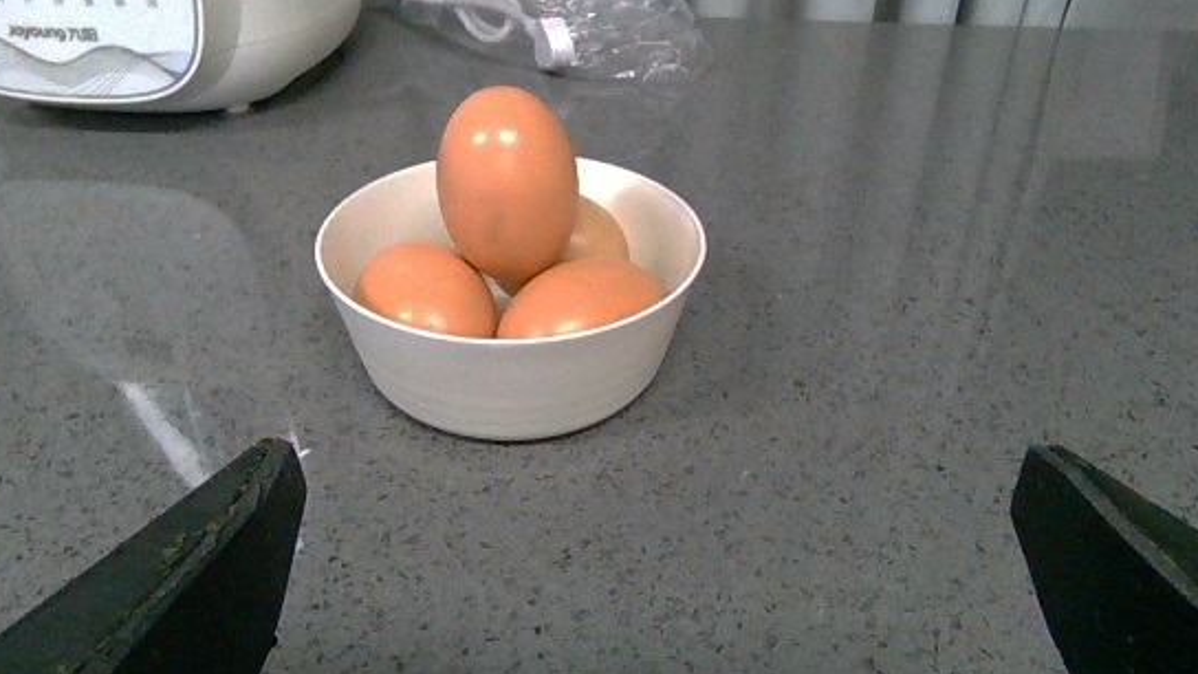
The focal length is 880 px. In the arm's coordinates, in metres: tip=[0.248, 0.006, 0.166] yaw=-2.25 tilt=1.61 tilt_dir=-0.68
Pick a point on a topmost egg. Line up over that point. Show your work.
Topmost egg: pixel (507, 183)
Where the gripper would land: below the image
Error right in the image ~ -0.028 m
Error up in the image ~ 0.157 m
Image right, in the arm's axes = (cos(yaw), sin(yaw)) = (cos(-2.25), sin(-2.25)) = (-0.628, -0.778)
Image up, in the arm's axes = (-sin(yaw), cos(yaw)) = (0.778, -0.628)
Move = error right * image right + error up * image up = -0.028 * (-0.628, -0.778) + 0.157 * (0.778, -0.628) = (0.140, -0.077) m
New position = tip + move = (0.248, 0.006) + (0.140, -0.077) = (0.388, -0.071) m
Distance to move = sqrt(0.140**2 + (-0.077)**2) = 0.160 m
Lined up before moving (within 0.02 m)? 0.160 >= 0.02, so no
